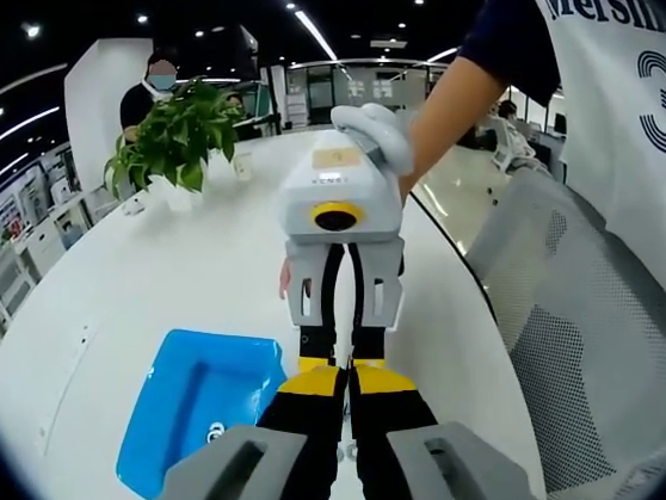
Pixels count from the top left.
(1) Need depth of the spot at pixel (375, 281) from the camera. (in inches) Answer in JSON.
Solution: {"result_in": 6.7}
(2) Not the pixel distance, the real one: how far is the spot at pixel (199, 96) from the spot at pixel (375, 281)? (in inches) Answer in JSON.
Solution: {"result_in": 25.1}
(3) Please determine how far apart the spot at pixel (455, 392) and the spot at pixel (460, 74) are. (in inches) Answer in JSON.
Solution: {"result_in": 13.1}
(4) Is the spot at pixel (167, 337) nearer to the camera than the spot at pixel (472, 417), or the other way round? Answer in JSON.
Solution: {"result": "spot at pixel (472, 417)"}
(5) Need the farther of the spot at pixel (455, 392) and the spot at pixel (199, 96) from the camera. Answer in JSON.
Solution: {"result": "spot at pixel (199, 96)"}
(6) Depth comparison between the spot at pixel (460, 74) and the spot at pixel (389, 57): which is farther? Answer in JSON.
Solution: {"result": "spot at pixel (389, 57)"}
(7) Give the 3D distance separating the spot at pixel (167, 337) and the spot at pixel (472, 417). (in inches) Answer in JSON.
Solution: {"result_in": 11.3}
